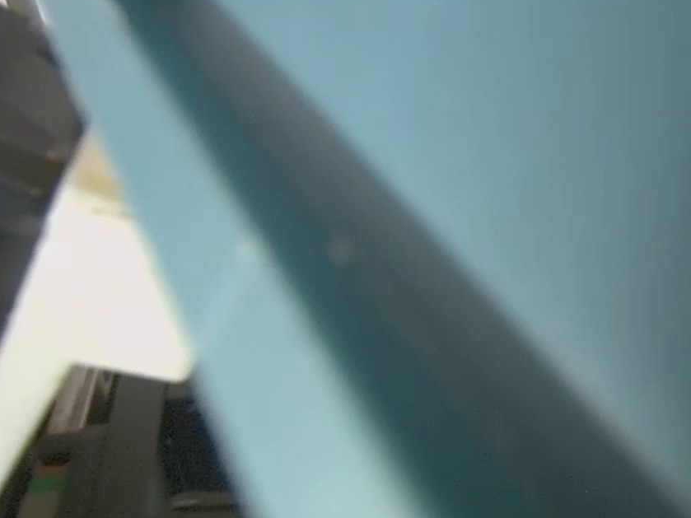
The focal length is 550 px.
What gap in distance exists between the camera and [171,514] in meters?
0.125

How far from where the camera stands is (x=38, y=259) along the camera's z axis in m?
0.080

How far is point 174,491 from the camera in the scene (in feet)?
0.424

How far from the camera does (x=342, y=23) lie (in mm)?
50

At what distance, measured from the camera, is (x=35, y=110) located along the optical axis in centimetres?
8.0

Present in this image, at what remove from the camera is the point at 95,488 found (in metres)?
0.124

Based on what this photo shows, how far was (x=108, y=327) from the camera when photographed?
0.277 ft

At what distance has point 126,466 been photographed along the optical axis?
0.128 metres
